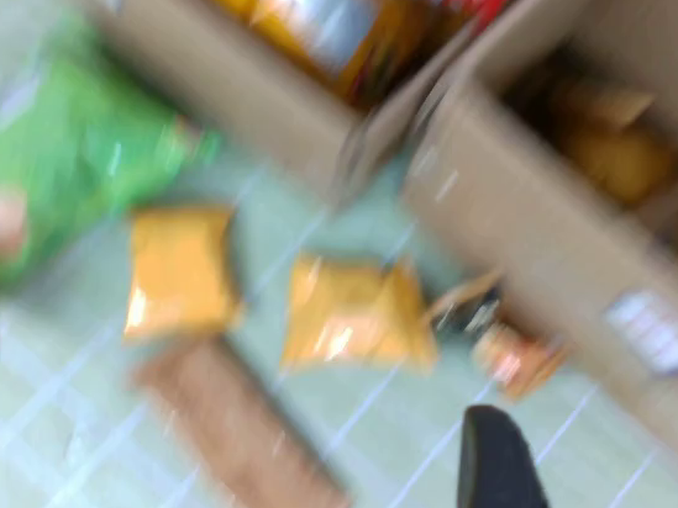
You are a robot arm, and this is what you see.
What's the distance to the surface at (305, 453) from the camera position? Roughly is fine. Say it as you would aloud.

Four hundred thirty millimetres

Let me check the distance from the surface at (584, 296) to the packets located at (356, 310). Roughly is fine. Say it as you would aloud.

One hundred thirty-eight millimetres

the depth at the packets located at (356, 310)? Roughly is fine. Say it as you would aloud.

Four hundred thirty-four millimetres

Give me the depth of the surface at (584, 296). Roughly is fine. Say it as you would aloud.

Three hundred forty-one millimetres

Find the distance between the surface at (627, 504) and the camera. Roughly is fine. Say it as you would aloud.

Four hundred forty-five millimetres

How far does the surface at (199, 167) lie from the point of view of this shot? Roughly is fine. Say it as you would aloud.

Four hundred seventy-five millimetres

